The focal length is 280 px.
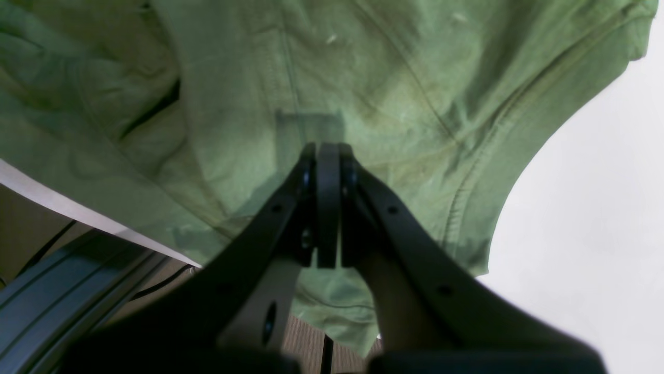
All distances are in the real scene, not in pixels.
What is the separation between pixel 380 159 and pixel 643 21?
0.141 metres

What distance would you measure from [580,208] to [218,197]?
22.1 centimetres

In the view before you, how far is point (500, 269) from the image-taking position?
192 millimetres

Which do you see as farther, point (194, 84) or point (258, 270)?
point (194, 84)

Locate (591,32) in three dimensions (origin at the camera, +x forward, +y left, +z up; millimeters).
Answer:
(133, -124, 74)

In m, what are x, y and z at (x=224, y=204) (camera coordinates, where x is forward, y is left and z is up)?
(0.172, 0.065, -0.011)

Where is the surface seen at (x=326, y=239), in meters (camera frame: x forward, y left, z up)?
(0.094, 0.002, -0.017)

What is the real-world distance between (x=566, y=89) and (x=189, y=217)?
0.752 ft

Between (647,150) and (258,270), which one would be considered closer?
(258,270)

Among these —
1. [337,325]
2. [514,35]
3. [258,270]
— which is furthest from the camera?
[337,325]

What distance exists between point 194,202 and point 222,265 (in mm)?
132

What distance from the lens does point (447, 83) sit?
5.71 inches

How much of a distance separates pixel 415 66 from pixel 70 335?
0.315 meters

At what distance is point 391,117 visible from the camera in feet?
0.496

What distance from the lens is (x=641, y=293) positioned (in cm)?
19.3

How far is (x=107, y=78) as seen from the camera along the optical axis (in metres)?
0.152

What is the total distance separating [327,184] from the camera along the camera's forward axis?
9.1 centimetres

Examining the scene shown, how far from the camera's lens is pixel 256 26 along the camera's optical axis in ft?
0.458

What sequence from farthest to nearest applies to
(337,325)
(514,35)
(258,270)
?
(337,325) > (514,35) > (258,270)

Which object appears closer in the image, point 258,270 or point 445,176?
point 258,270

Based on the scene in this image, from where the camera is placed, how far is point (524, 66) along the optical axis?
13.8cm

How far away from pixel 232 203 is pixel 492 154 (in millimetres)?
156

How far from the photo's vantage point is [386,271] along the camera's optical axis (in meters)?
0.073
